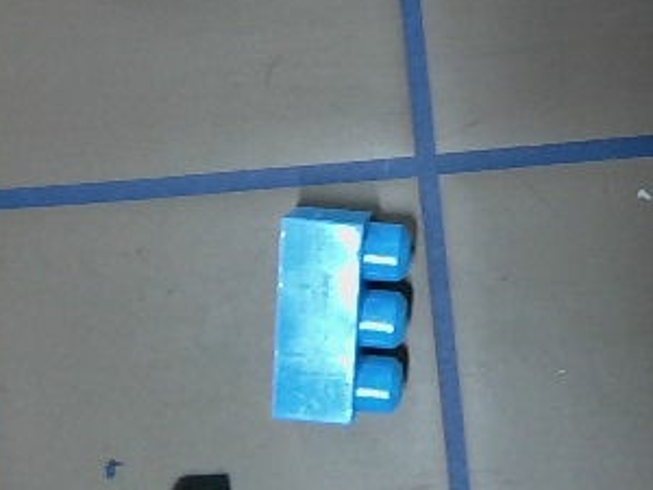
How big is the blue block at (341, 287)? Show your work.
Real size ≈ 9.9 cm
Endpoints: (333, 421), (347, 212)
Size in pixels = sqrt((347 - 333)^2 + (421 - 212)^2) = 209 px
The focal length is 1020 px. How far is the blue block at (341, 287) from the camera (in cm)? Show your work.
Depth = focal length * real size / size in pixels = 1020 * 9.9 / 209 = 48.3 cm
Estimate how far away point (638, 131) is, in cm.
48.9
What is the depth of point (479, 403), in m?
0.51
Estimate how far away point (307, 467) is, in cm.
51.8
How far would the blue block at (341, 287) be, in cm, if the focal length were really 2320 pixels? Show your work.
Depth = focal length * real size / size in pixels = 2320 * 9.9 / 209 = 109.9 cm
